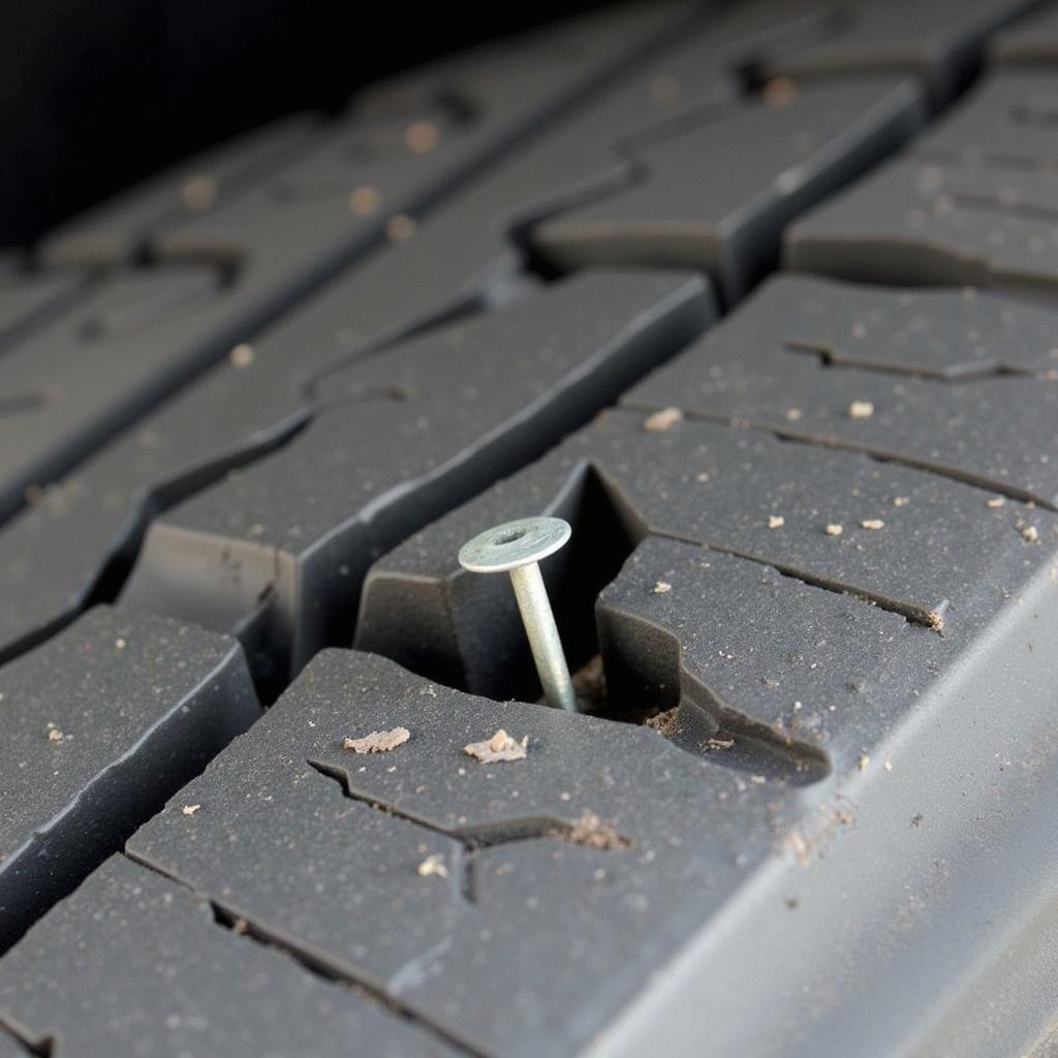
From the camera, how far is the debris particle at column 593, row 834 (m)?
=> 0.155 metres
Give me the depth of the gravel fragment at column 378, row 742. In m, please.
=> 0.169 metres
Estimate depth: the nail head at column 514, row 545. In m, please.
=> 0.170 metres
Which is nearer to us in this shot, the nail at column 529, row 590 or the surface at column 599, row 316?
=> the nail at column 529, row 590
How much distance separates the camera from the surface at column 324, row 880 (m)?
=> 0.157 metres
